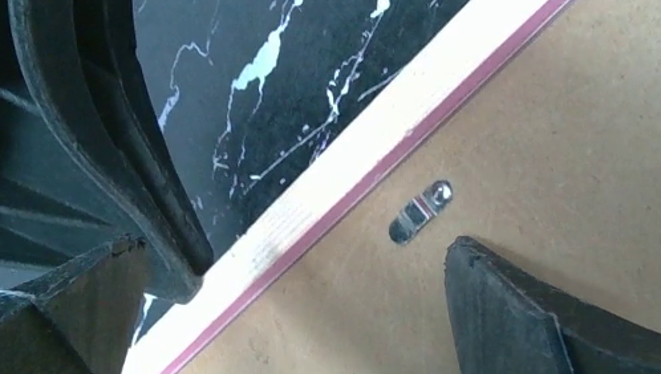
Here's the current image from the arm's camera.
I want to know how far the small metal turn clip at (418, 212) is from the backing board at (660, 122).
Around 6.3cm
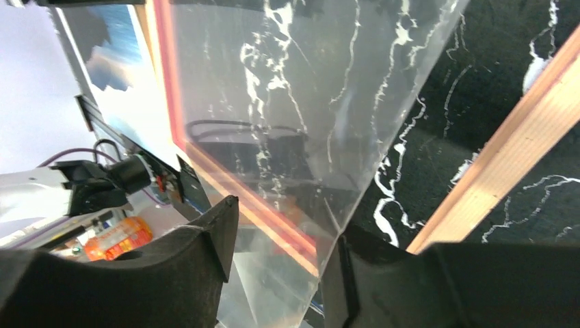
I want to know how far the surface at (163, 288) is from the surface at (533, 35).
Around 17.0cm
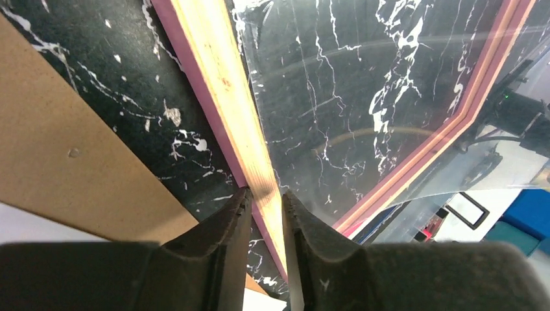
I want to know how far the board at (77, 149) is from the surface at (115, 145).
Around 1.2cm
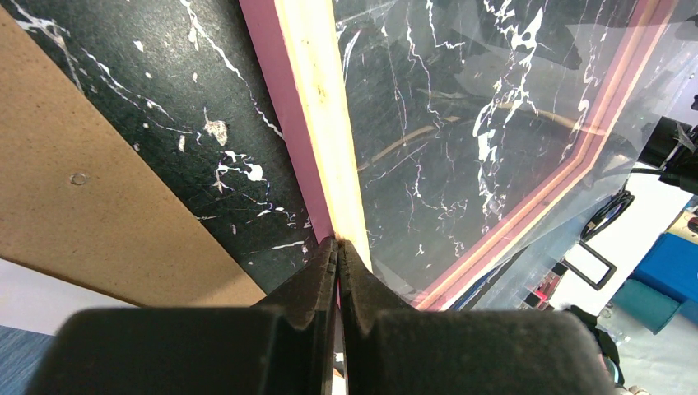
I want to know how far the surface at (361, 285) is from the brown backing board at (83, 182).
Around 7.4cm
